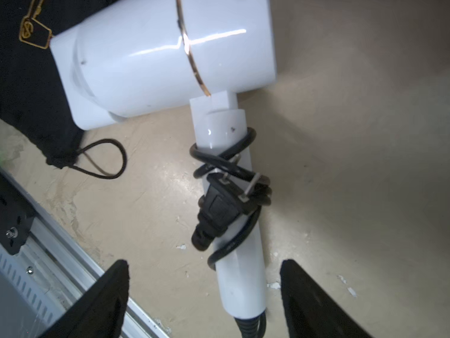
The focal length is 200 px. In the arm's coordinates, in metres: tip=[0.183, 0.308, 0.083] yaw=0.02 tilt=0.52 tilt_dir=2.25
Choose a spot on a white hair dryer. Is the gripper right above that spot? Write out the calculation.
White hair dryer: pixel (179, 45)
Going straight down, the gripper lands at: (223, 242)
Error right in the picture: about -0.021 m
Error up in the picture: about 0.105 m
Picture right, in the arm's axes = (cos(yaw), sin(yaw)) = (cos(0.02), sin(0.02)) = (1.000, 0.020)
Picture up, in the arm's axes = (-sin(yaw), cos(yaw)) = (-0.020, 1.000)
Move = error right * picture right + error up * picture up = -0.021 * (1.000, 0.020) + 0.105 * (-0.020, 1.000) = (-0.023, 0.105) m
Target = tip + move = (0.183, 0.308) + (-0.023, 0.105) = (0.160, 0.413) m
Length of the move = sqrt((-0.023)^2 + 0.105^2) = 0.107 m
Lined up (within 0.02 m)? 0.107 >= 0.02, so no
